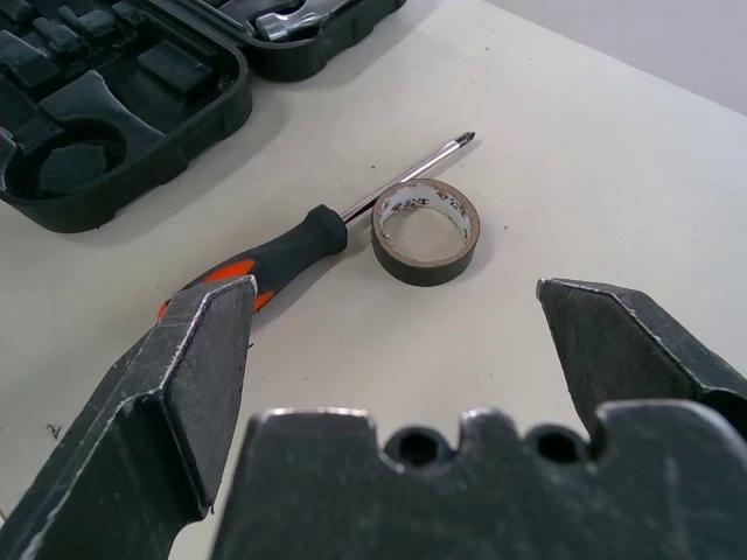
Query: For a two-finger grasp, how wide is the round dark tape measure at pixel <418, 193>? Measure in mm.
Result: 49 mm.
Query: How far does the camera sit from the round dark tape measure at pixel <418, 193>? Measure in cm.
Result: 23.3 cm.
